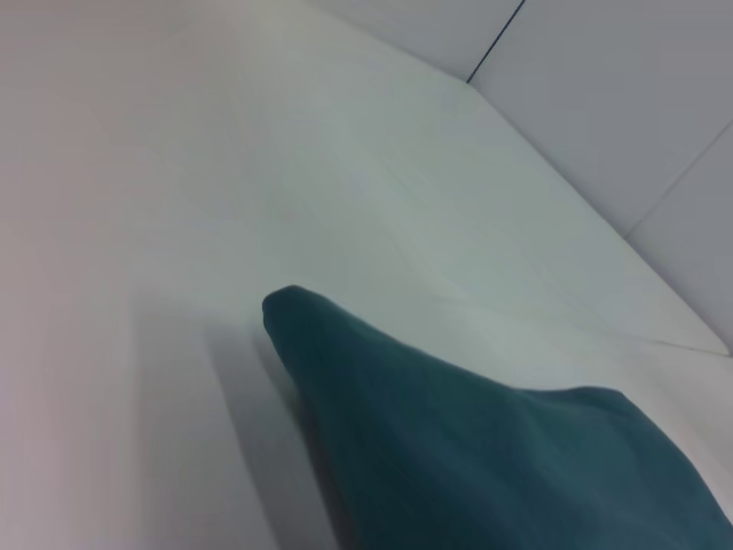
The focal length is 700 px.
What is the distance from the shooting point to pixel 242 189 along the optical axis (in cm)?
42.9

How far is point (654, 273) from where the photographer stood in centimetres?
85.2

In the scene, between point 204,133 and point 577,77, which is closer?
point 204,133

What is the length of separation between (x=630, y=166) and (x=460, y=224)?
427 millimetres

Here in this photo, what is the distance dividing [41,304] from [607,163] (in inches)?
32.75

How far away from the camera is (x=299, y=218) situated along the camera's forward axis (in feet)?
1.452

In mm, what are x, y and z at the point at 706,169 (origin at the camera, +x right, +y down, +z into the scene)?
(415, -133, 845)

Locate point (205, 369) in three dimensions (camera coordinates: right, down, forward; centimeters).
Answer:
(-6.4, 3.7, 28.9)

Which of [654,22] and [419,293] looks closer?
[419,293]

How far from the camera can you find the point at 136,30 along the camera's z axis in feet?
1.750

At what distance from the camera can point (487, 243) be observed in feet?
1.968

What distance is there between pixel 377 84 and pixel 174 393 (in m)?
0.613

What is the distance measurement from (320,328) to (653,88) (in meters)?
0.773

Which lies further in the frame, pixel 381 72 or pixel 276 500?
pixel 381 72

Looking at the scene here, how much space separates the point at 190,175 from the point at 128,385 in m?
0.177

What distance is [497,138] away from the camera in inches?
37.19

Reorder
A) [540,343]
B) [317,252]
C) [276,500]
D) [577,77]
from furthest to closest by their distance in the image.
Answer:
[577,77] → [540,343] → [317,252] → [276,500]

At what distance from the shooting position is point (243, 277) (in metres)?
0.356

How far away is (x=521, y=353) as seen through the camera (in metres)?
0.470

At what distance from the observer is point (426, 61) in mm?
1067

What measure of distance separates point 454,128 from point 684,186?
0.954ft

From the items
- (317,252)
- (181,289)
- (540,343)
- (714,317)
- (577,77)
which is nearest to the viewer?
(181,289)

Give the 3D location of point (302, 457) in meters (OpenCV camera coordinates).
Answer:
(-0.023, 0.072, 0.281)
